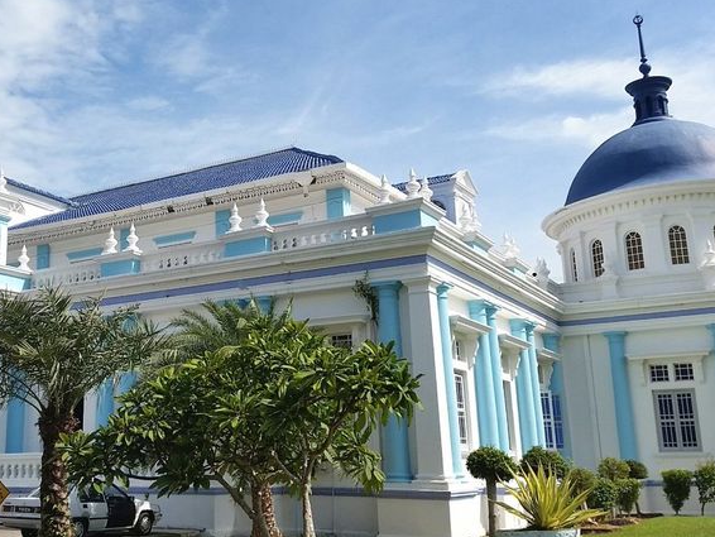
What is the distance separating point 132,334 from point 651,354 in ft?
55.8

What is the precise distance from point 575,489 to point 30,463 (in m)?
12.5

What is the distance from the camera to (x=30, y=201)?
2882cm

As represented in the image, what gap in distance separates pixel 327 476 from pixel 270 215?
27.6 ft

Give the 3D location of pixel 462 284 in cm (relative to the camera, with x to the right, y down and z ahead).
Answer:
(235, 36, 1843)

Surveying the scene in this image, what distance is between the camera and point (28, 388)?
12.8 metres

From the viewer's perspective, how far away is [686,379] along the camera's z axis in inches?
954

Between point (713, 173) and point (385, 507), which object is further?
point (713, 173)

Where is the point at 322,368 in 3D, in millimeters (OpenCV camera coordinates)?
(-389, 1116, 9274)

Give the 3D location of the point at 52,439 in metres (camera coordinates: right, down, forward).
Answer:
(-4.52, 2.52, 12.26)

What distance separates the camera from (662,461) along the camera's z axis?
2410 cm

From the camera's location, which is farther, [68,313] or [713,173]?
[713,173]

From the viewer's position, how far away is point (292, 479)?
1014 centimetres

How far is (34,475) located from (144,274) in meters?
5.37

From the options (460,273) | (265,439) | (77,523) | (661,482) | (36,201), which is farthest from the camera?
(36,201)

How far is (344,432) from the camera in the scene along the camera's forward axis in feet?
35.0

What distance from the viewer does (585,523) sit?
18901 millimetres

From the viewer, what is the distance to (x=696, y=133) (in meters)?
28.1

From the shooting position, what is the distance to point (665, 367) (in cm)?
2468

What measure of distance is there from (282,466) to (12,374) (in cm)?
531

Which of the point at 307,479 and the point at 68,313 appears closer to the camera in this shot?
the point at 307,479

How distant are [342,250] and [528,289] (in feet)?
24.5

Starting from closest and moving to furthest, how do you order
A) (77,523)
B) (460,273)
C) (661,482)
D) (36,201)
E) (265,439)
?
(265,439) < (77,523) < (460,273) < (661,482) < (36,201)
